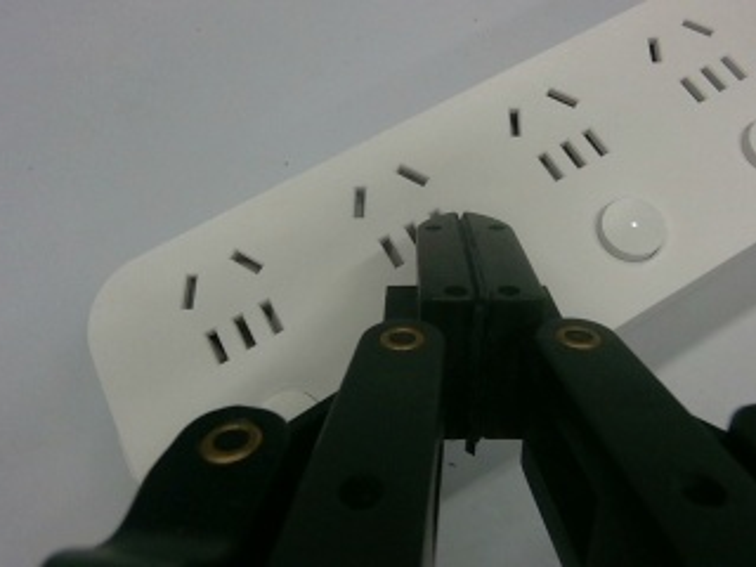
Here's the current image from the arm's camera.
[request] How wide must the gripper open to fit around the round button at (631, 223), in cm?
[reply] About 1.5 centimeters
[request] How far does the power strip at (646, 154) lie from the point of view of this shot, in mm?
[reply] About 120 millimeters
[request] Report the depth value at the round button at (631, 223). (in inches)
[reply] About 4.4 inches
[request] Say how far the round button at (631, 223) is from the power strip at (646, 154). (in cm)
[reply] About 1.9 centimeters
